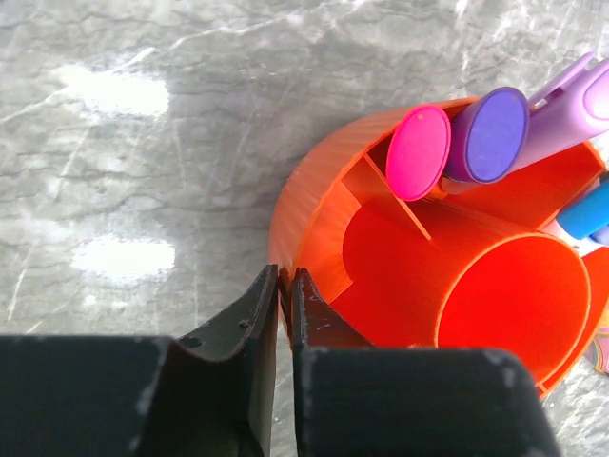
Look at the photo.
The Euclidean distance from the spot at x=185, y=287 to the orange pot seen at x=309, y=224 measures 11.9cm.
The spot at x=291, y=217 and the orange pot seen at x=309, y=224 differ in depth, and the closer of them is the orange pot seen at x=309, y=224.
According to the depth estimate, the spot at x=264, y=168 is 20.8cm from the camera.
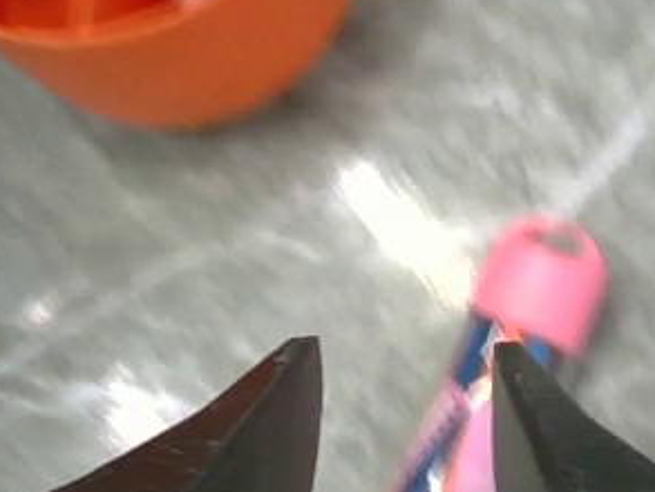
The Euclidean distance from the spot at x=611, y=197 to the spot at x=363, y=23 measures 12.3cm.
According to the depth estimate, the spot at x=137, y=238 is 36.5cm from the camera.
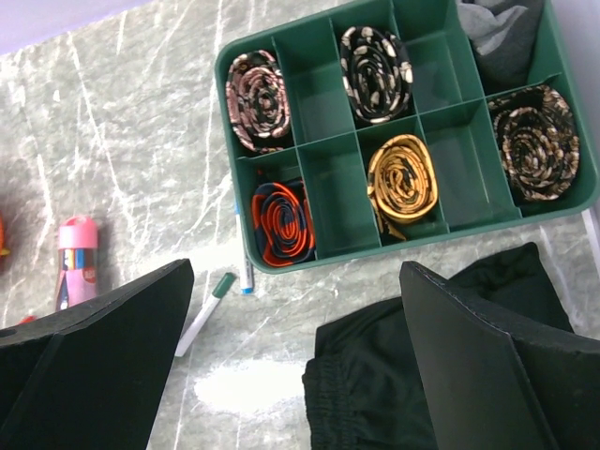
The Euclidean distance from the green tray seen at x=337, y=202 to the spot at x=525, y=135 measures 19.3cm.
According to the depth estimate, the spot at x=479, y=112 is 34.9cm from the camera.
